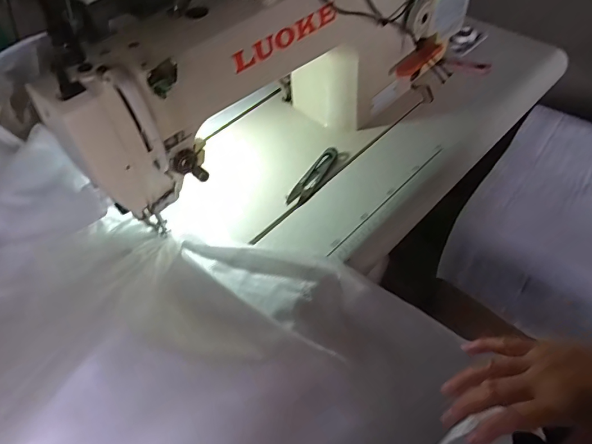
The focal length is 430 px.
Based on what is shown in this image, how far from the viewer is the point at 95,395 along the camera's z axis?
0.310 m

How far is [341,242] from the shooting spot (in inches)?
18.83

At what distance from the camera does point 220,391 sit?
0.358 meters

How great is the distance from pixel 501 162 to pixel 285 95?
1.465 ft

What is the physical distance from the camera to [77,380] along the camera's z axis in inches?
12.11

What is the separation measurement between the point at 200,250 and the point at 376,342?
223mm

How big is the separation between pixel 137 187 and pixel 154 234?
0.373 ft

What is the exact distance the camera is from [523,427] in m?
0.352

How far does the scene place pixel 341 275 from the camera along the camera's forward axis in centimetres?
46.6

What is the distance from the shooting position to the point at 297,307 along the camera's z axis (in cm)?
44.1

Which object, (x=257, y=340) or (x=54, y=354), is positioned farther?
(x=257, y=340)

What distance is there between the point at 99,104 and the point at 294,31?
0.644ft

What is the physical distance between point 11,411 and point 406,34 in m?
0.547

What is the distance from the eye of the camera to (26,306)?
0.333 m

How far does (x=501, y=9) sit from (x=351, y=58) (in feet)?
1.964

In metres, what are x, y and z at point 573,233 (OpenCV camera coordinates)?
(0.477, 0.020, 0.752)

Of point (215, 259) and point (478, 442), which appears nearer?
point (478, 442)

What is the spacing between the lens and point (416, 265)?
1197 millimetres

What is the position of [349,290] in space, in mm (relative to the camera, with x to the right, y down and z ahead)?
(58, 75, 470)

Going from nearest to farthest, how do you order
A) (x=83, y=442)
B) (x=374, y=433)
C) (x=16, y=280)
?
(x=83, y=442), (x=16, y=280), (x=374, y=433)

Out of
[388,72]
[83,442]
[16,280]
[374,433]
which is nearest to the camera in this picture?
[83,442]

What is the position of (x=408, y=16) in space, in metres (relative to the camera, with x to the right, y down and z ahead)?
(0.131, -0.241, 0.507)

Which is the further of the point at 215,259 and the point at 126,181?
the point at 215,259
